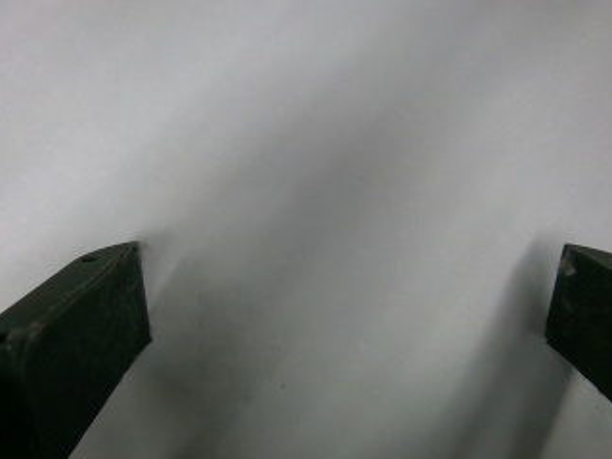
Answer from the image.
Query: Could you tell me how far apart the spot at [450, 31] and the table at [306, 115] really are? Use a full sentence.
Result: The real-world distance between the spot at [450, 31] and the table at [306, 115] is approximately 5.0 centimeters.
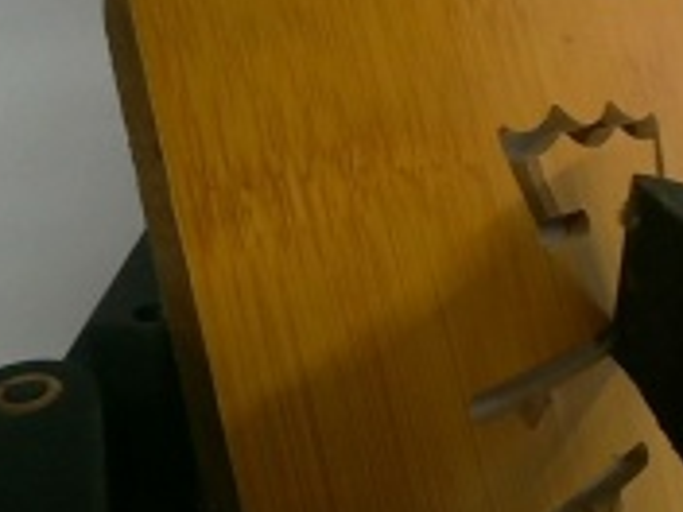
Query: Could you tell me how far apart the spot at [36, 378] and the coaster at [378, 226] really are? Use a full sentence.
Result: The real-world distance between the spot at [36, 378] and the coaster at [378, 226] is approximately 3.2 centimeters.
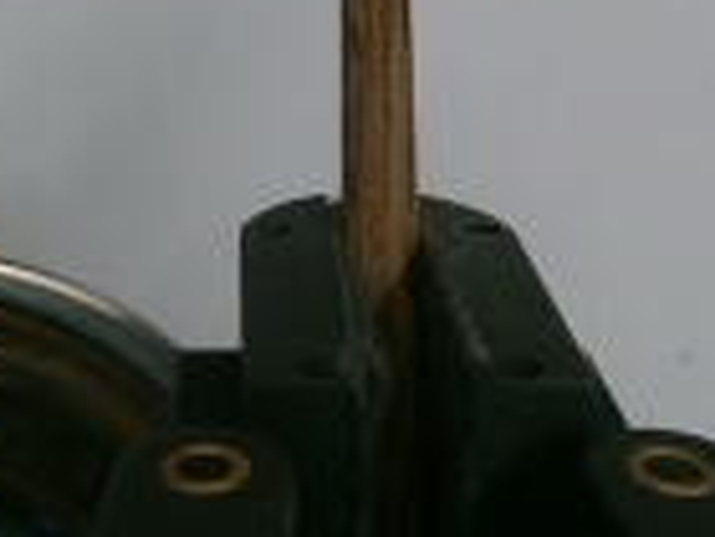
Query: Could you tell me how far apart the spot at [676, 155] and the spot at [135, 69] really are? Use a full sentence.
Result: The real-world distance between the spot at [676, 155] and the spot at [135, 69] is approximately 11.5 centimeters.
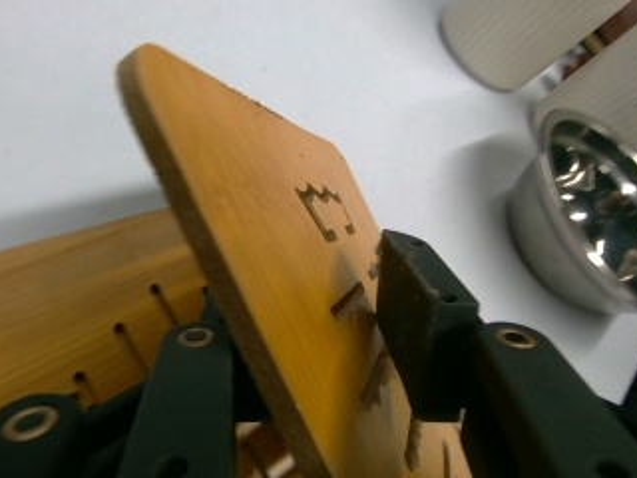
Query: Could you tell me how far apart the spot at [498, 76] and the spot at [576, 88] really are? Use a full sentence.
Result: The real-world distance between the spot at [498, 76] and the spot at [576, 88] is approximately 5.1 centimeters.
